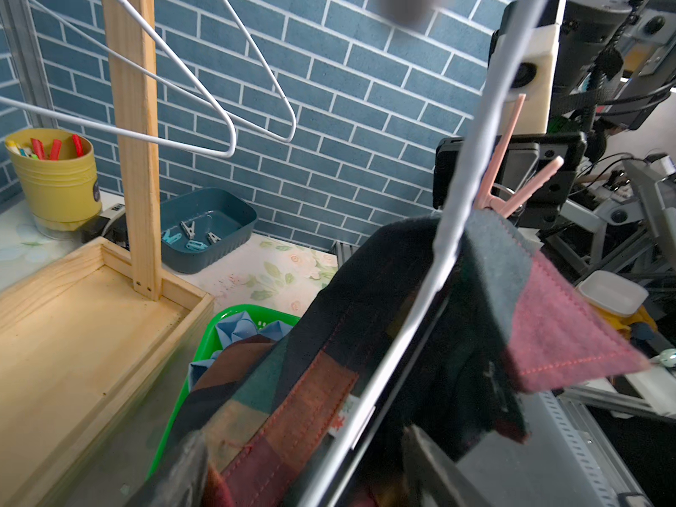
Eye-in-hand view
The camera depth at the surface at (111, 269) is 469 millimetres.
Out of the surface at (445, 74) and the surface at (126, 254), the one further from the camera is the surface at (445, 74).
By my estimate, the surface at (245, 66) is 582 millimetres from the camera.
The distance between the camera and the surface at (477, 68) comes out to 632 millimetres.
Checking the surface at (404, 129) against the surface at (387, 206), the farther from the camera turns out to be the surface at (387, 206).
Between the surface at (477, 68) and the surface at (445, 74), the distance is 63 millimetres.
